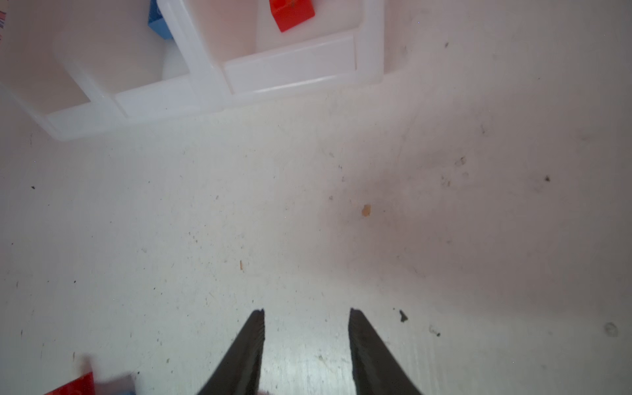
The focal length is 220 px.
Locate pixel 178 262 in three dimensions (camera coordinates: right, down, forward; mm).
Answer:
(-119, 59, 210)

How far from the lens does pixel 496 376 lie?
120 mm

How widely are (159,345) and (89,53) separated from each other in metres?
0.249

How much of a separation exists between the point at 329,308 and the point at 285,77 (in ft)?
0.496

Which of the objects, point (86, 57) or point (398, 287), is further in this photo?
point (86, 57)

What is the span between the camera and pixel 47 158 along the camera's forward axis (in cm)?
32.1

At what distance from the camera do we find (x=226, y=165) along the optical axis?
0.203m

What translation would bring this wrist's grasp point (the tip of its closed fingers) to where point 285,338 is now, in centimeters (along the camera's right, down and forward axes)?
(-1.2, 4.9, 7.0)

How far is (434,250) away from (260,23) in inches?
8.90

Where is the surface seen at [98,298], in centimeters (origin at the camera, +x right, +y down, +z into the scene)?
(-22.9, 10.7, 24.6)

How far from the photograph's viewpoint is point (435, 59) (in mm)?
149

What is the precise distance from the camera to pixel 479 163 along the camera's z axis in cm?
13.4

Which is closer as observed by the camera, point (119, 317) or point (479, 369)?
point (479, 369)

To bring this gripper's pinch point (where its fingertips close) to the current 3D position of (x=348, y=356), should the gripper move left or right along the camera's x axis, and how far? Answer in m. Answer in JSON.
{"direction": "right", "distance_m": 0.031}

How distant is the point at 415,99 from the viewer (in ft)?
0.496

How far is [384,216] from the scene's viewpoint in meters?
0.150

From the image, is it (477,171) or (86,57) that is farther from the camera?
(86,57)

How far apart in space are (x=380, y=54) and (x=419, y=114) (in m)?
0.048

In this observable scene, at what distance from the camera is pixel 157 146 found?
23.9 centimetres

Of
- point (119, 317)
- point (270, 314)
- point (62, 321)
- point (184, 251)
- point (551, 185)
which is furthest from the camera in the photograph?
point (62, 321)

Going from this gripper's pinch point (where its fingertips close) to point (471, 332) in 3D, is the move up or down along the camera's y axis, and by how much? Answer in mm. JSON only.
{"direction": "down", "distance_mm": 23}

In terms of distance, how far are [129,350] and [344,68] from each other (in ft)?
1.004

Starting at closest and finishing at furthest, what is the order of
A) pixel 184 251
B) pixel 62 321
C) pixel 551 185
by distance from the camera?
pixel 551 185 < pixel 184 251 < pixel 62 321

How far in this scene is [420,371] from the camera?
13.3cm

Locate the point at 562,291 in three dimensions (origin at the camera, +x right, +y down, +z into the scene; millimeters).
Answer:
(134, 47, 115)

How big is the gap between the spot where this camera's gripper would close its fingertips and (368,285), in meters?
0.070

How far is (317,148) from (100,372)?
1.022 ft
